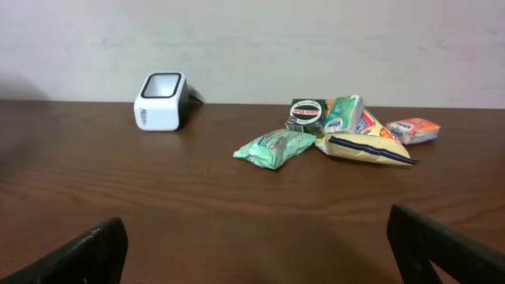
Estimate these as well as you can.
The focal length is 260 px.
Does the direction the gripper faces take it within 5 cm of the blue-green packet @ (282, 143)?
no

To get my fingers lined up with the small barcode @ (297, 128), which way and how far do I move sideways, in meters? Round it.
Roughly 0.08 m right.

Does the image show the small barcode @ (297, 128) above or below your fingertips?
In the image, the small barcode @ (297, 128) is above the fingertips.

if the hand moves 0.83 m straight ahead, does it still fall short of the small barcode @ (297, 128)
no

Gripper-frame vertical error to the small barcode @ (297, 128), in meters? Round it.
Go 0.09 m down.

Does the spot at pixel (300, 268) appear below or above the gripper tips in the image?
The spot at pixel (300, 268) appears below the gripper tips in the image.

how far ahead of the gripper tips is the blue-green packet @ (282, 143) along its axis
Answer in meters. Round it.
Approximately 0.30 m.

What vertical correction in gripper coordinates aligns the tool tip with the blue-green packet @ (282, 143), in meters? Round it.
You'd move 0.10 m down.

